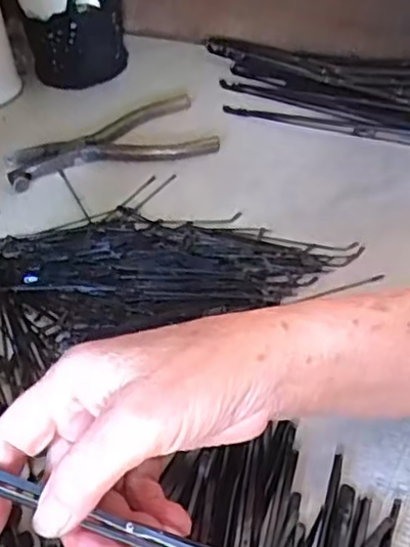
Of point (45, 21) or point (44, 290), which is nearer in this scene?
point (44, 290)

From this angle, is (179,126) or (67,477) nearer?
(67,477)

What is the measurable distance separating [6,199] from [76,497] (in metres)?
0.30

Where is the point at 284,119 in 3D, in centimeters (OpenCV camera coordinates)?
(6.2, -12.0, 53.6)

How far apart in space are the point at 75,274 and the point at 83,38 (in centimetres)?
25.9

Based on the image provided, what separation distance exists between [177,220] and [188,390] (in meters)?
0.23

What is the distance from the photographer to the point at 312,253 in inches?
16.19

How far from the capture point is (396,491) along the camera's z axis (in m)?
0.29

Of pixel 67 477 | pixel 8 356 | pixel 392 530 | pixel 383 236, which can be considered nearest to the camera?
pixel 67 477

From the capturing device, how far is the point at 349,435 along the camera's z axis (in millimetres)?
309

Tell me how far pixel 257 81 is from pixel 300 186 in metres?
0.15

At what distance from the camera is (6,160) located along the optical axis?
510 mm

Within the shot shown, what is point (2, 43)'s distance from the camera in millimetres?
574

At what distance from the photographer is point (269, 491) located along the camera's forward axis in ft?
0.96

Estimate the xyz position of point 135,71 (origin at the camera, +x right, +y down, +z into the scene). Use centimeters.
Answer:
(-6.5, -18.6, 62.7)

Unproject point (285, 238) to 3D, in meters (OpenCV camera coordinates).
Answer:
(0.051, -0.021, 0.425)

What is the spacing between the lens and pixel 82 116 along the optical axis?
1.937 feet

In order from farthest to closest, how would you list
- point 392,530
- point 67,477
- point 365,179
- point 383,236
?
point 365,179, point 383,236, point 392,530, point 67,477

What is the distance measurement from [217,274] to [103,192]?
134 mm

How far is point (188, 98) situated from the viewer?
21.92 inches

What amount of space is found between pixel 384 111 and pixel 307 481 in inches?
12.68

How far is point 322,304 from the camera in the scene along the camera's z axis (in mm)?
266

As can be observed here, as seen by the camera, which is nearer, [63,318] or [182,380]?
[182,380]
